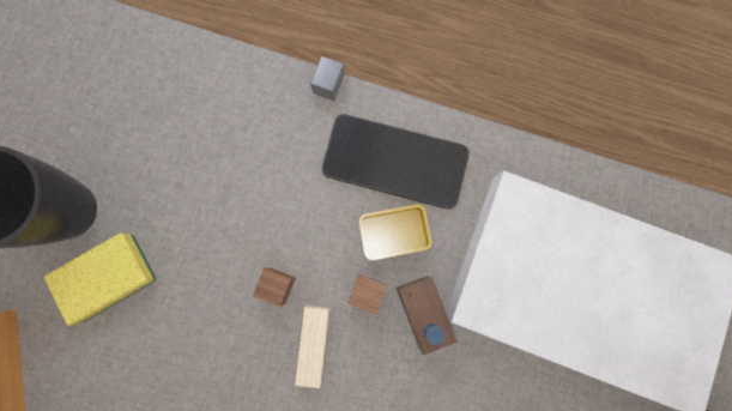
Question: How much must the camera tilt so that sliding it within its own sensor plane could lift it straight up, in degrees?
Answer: 82

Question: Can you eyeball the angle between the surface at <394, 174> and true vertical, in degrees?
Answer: 90

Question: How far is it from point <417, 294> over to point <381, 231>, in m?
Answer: 0.08

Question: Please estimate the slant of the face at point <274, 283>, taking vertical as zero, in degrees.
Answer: 90

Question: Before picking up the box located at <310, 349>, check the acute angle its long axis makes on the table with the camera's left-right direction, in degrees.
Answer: 84

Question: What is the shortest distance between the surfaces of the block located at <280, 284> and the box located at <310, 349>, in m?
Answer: 0.02

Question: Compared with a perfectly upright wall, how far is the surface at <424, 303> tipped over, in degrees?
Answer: 90

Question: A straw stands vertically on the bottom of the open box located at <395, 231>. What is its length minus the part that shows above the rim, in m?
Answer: 0.02

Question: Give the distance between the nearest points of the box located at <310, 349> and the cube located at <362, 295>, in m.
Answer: 0.02

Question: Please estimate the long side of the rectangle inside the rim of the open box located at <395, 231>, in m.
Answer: 0.07

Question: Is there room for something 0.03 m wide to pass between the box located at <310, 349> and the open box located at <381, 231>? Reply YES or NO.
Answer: YES

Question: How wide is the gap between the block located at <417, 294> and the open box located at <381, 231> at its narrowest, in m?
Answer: 0.03

